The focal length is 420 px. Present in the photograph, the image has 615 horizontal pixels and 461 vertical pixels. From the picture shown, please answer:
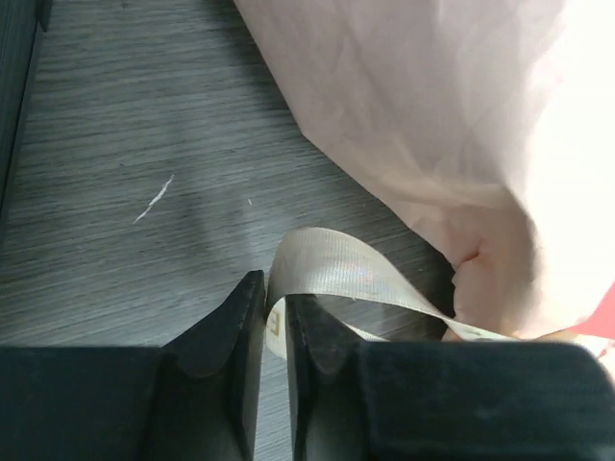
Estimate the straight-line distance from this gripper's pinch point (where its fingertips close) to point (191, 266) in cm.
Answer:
5.3

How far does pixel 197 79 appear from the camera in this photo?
6.78 inches

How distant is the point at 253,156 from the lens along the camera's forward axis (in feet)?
0.617

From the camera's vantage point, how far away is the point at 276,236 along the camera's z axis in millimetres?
199

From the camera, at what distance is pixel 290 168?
197 millimetres

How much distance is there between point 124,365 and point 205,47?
0.550 ft

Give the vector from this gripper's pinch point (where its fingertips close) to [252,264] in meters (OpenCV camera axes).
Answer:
(-0.013, -0.002, 0.048)

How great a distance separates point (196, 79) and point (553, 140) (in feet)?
0.435

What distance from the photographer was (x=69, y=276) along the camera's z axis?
0.164 m

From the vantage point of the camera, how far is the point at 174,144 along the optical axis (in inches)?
6.79

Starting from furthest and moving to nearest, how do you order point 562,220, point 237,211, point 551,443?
1. point 237,211
2. point 562,220
3. point 551,443

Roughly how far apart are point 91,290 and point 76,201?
38mm

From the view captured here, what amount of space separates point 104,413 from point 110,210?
154 millimetres

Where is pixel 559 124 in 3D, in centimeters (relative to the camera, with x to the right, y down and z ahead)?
(6.6, -2.8, 11.3)

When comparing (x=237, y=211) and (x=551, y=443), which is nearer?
(x=551, y=443)

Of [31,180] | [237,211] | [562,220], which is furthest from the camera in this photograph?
[237,211]

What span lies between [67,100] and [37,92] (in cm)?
1.0

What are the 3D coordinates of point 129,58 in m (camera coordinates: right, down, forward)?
(-0.071, -0.069, 0.160)

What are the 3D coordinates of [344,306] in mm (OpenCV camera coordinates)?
(19, 41, 223)

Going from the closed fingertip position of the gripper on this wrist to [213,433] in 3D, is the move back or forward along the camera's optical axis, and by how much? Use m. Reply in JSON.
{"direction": "back", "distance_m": 0.094}

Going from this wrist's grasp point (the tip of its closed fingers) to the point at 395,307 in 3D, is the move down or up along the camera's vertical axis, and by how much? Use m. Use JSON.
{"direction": "down", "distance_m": 0.025}

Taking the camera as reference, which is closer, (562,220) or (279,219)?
(562,220)

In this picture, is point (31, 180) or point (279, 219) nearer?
point (31, 180)

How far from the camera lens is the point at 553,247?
133 mm

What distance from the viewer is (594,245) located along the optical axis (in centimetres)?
13.4

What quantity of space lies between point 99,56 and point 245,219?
89mm

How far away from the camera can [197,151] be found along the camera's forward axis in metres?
0.177
